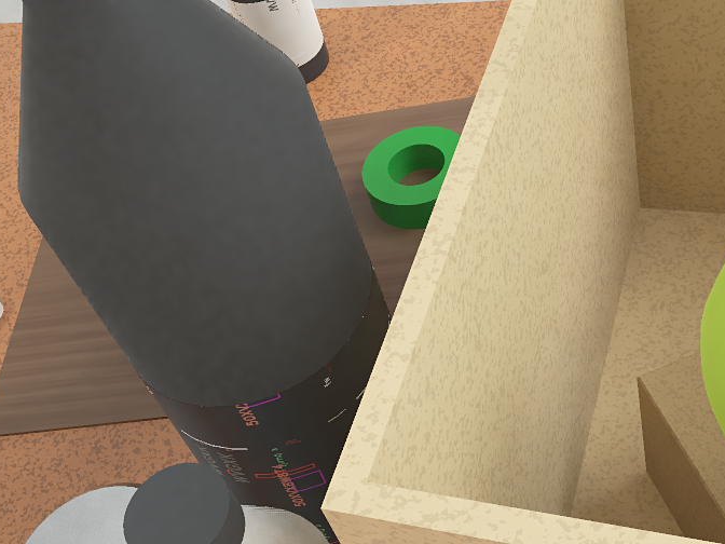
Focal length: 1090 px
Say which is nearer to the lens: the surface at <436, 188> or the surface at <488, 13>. The surface at <436, 188> is in front.
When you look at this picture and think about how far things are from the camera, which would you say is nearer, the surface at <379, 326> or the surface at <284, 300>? That would be the surface at <284, 300>.
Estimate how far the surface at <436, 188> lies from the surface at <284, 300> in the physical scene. Approximately 27.1 centimetres.
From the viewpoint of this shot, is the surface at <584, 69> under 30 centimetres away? No.
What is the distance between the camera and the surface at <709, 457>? 38.0 centimetres.
